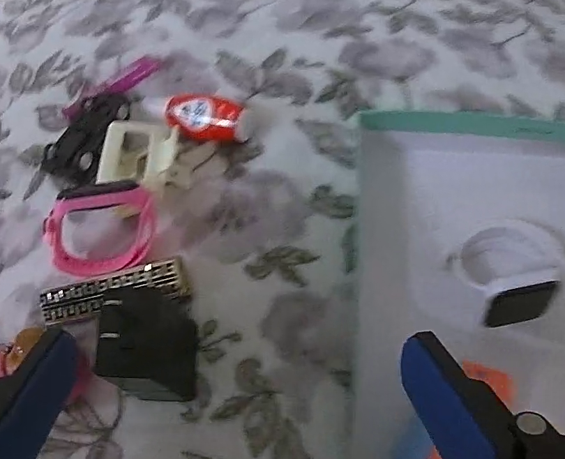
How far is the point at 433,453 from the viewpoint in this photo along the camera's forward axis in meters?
0.15

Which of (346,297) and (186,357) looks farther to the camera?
(346,297)

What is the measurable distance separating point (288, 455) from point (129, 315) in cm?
9.3

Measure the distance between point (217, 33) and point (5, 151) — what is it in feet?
0.63

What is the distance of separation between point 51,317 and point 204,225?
9.8 cm

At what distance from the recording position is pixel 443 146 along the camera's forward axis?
0.24 meters

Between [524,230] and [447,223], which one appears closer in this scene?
[524,230]

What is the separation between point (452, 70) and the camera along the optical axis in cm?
27.6

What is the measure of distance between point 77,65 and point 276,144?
0.661ft

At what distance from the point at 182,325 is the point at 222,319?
0.03 metres

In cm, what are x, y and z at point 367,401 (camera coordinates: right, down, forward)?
(3.9, 7.6, 17.8)

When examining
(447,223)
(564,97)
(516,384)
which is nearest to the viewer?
(516,384)

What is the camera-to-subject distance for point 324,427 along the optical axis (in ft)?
0.58

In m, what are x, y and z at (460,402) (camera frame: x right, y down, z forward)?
(0.039, 0.038, 0.083)

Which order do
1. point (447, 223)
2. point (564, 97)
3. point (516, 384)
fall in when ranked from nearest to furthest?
point (516, 384) < point (447, 223) < point (564, 97)

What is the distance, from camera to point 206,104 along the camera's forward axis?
24.9 centimetres

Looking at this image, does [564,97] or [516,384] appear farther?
[564,97]

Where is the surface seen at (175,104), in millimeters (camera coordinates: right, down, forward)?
(-66, -78, 254)

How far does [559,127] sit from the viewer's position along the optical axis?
0.21 meters

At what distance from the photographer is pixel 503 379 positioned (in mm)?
157

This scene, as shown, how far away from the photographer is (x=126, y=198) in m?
0.20

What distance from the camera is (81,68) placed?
0.31 metres

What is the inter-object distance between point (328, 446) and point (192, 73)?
0.821ft
